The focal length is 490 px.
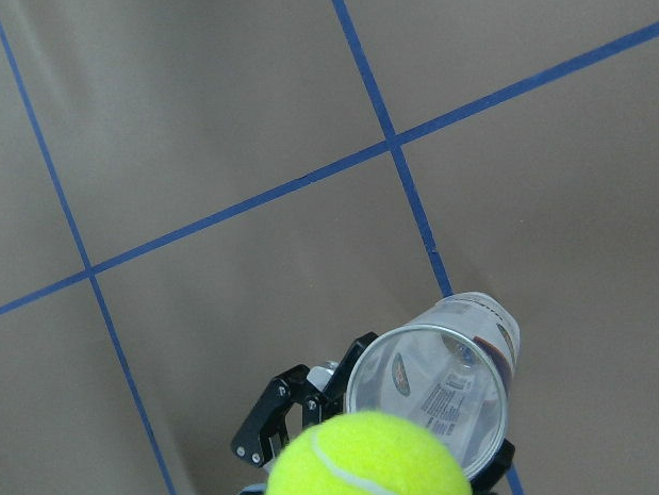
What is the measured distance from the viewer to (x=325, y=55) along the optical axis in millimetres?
448

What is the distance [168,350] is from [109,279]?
113 millimetres

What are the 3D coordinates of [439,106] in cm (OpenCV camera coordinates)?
(9.4, -12.0, 42.0)

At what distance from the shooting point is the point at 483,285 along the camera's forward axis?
16.91 inches

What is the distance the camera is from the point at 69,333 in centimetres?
62.3

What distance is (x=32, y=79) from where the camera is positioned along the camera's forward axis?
0.579m

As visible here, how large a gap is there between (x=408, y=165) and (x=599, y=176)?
0.152 metres

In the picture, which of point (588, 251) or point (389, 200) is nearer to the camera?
point (588, 251)

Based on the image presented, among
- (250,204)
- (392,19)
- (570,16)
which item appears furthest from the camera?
(250,204)

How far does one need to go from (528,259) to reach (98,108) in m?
0.479

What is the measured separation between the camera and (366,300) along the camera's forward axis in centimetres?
47.1

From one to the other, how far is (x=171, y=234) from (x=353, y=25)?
0.948 feet

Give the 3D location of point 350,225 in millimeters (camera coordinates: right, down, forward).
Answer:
(20, -21, 465)

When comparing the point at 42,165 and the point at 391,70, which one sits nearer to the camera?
the point at 391,70

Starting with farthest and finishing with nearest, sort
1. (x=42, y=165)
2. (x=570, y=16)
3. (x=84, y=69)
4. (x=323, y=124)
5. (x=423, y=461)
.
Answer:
1. (x=42, y=165)
2. (x=84, y=69)
3. (x=323, y=124)
4. (x=570, y=16)
5. (x=423, y=461)

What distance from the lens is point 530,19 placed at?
0.386 m

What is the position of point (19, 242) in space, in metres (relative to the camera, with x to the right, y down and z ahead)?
(-0.400, -0.007, 0.630)

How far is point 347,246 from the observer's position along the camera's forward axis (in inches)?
18.48

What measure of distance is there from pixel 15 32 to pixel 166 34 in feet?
0.726

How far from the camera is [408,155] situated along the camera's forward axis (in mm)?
436

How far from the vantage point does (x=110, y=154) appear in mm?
554

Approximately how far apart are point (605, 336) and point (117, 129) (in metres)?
0.524

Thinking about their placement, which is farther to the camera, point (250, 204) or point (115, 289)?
point (115, 289)
